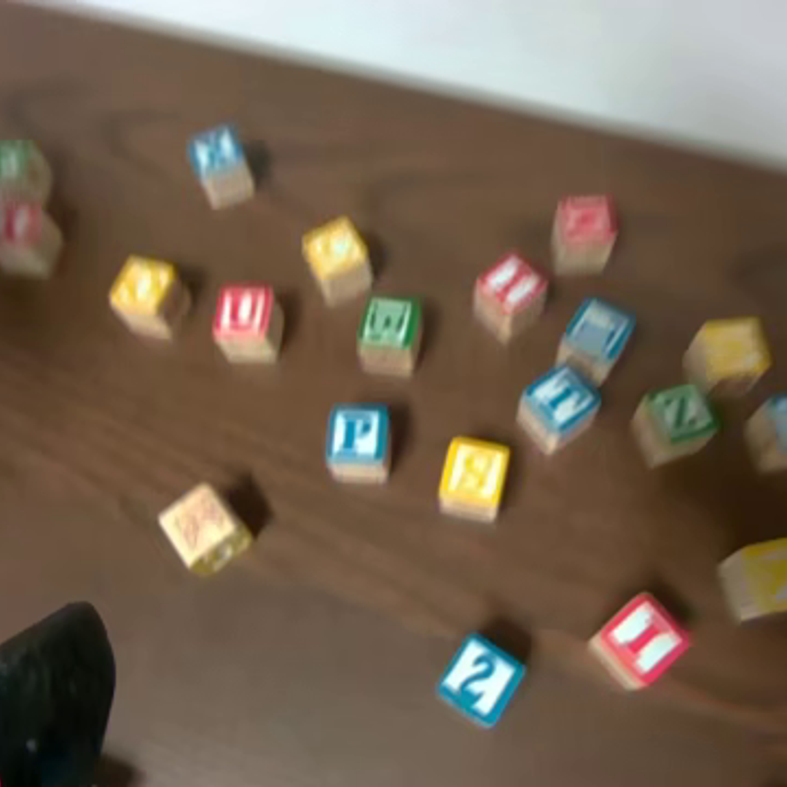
1. To be placed on the yellow cube at column 477, row 460, does the block at column 484, row 676 have to go down or up in the frame?
up
2. Quick check: is the block at column 484, row 676 narrow enough for fingers that open to 1.9 cm? Yes or no?
no
3. Is the yellow cube at column 477, row 460 skinnier than 4.9 cm? Yes or no?
yes
